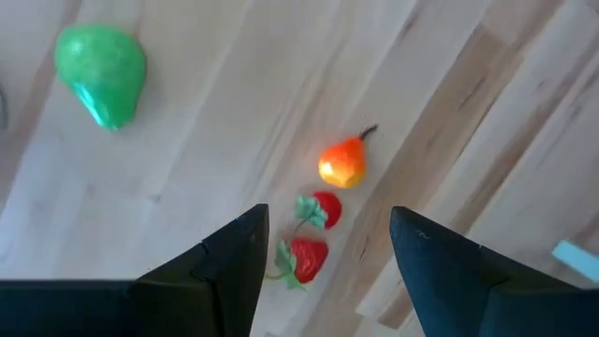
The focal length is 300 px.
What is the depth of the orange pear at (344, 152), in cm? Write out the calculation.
Real span ≈ 2.5 cm
Endpoints: (327, 148), (365, 158)
Span in pixels = √((365 - 327)² + (158 - 148)²) = 39 px
Depth = focal length · real span / span in pixels = 300 · 2.5 / 39 = 19.2 cm
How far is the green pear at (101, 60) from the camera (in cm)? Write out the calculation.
Real span ≈ 5.0 cm
Endpoints: (86, 107), (112, 27)
Span in pixels = √((112 - 86)² + (107 - 27)²) = 84 px
Depth = focal length · real span / span in pixels = 300 · 5.0 / 84 = 17.9 cm
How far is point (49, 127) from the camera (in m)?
0.196
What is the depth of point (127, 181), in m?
0.209
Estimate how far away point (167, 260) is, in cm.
22.6
